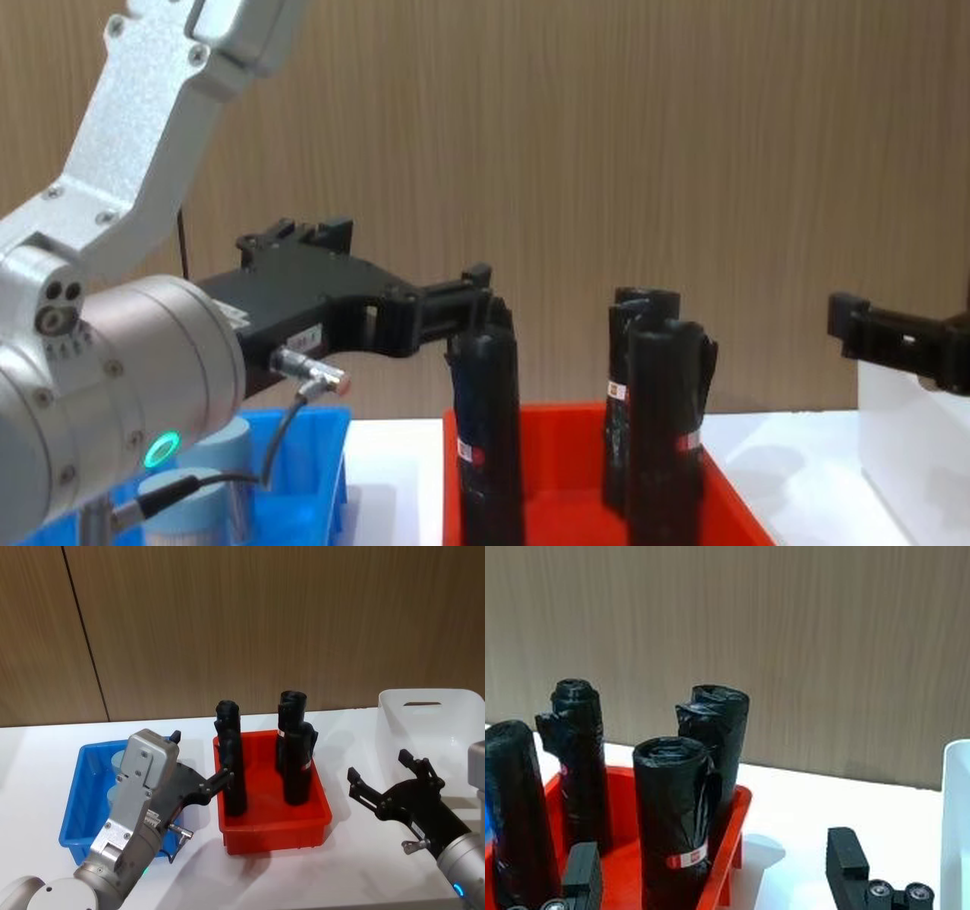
### Is the spot at column 641, row 658 less than 30 cm away from where the picture was taken?
A: No
B: Yes
A

### For this photo, is the spot at column 692, row 742 or the spot at column 917, row 553 closer to the camera?
A: the spot at column 692, row 742
B: the spot at column 917, row 553
A

### Pick the nearer of the spot at column 727, row 762 and the spot at column 780, row 845.
A: the spot at column 780, row 845
B: the spot at column 727, row 762
B

